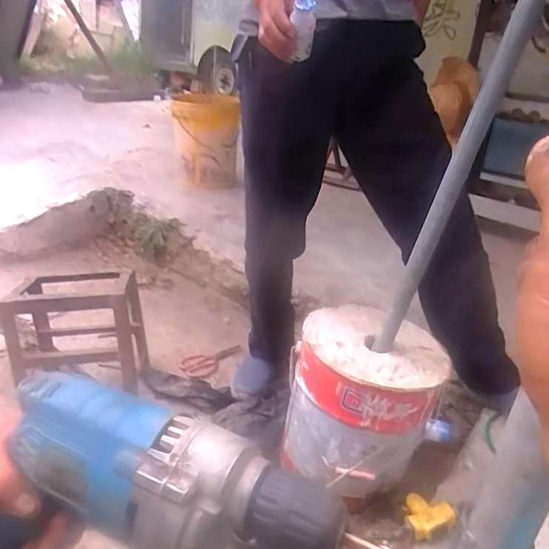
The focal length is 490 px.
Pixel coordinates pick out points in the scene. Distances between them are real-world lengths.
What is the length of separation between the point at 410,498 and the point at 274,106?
849mm

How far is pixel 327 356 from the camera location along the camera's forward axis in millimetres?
906

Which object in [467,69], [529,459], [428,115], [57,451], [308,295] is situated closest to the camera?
[529,459]

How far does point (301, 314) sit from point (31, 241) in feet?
3.953

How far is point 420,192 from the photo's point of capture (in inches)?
39.23

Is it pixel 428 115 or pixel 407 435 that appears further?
pixel 428 115

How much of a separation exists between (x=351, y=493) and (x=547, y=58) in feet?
5.564

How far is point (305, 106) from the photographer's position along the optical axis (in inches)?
40.82

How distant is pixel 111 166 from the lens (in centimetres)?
263.9

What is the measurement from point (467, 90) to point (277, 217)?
1.091 meters

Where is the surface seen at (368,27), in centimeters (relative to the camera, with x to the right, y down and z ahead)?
(19.3, -50.9, 101.1)

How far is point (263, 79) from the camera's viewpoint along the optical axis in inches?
41.88

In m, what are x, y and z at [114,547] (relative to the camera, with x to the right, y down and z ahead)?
(-0.277, 0.473, 0.849)

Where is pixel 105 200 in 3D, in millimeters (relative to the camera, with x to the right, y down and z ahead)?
(-787, -343, 2288)

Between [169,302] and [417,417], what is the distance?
106.3 centimetres

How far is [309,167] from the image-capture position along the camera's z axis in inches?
44.08

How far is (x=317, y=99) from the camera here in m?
1.000

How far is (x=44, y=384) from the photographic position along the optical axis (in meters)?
0.332

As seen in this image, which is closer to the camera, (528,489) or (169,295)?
(528,489)

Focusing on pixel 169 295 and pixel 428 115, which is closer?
pixel 428 115

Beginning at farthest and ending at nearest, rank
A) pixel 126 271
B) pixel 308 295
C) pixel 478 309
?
pixel 308 295 → pixel 126 271 → pixel 478 309

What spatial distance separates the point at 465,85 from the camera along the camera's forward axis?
69.67 inches

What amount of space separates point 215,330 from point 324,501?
134.2 cm
